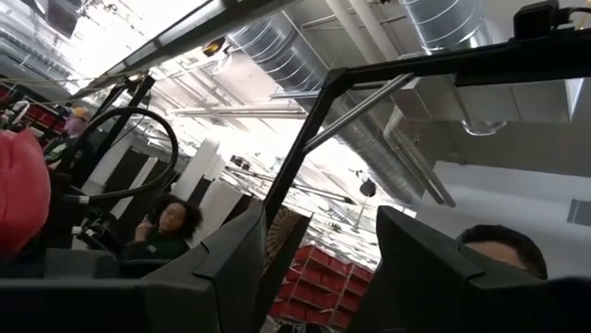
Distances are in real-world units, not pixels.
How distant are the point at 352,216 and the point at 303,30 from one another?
10.623ft

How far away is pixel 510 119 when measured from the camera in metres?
1.781

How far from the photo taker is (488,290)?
0.054 metres

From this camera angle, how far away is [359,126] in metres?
3.162

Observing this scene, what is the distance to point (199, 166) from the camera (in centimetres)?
507.9

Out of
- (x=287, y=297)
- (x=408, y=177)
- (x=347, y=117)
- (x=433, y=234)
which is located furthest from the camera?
(x=287, y=297)

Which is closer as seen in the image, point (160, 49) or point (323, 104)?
point (323, 104)

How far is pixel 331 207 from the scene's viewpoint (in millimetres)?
5155

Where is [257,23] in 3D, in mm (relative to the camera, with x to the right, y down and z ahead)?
(-314, -1131, 2321)

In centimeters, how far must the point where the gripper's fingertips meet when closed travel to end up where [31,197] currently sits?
15.4

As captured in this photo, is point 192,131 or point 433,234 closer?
point 433,234

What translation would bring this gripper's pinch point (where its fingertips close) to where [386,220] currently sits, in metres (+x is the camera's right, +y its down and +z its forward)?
(0.018, -0.003, -0.014)

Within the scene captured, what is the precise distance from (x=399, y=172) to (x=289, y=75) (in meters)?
1.879

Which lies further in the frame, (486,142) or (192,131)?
(192,131)

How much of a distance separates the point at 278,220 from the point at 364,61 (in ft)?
5.814

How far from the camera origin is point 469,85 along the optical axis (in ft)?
1.837

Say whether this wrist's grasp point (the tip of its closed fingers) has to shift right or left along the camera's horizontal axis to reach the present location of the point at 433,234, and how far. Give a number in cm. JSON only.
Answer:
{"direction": "right", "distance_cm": 2.6}

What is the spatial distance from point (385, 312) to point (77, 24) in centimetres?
529.6

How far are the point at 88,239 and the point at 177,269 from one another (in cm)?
195.1

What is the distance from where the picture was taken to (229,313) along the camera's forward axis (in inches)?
2.52

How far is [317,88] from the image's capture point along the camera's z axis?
2.856 metres

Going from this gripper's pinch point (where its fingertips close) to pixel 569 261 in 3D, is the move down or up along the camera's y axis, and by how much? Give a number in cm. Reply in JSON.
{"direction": "down", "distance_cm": 79.1}

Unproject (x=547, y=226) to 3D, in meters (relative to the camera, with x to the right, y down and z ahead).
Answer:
(2.409, 0.551, 2.854)

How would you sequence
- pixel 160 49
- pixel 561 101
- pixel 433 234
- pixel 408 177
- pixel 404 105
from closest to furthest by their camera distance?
pixel 433 234, pixel 561 101, pixel 404 105, pixel 160 49, pixel 408 177

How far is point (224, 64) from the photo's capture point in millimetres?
3600

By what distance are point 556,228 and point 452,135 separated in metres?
1.298

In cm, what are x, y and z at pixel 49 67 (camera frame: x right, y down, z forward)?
(-414.4, -170.0, 494.4)
